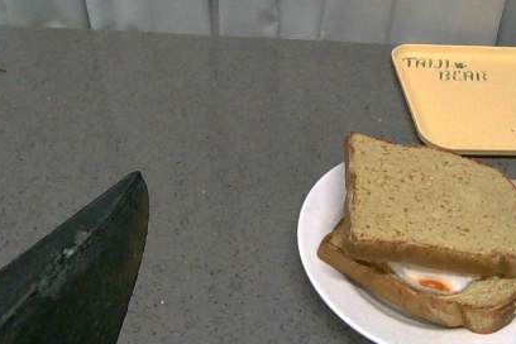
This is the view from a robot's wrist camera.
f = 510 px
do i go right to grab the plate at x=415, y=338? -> Yes
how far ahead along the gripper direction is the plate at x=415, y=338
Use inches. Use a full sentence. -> Ignoring sideways offset, the plate at x=415, y=338 is ahead of the fingertips along the tool axis by 5.0 inches.
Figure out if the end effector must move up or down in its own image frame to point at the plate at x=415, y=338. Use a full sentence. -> In image space, the end effector points at the plate at x=415, y=338 after moving down.
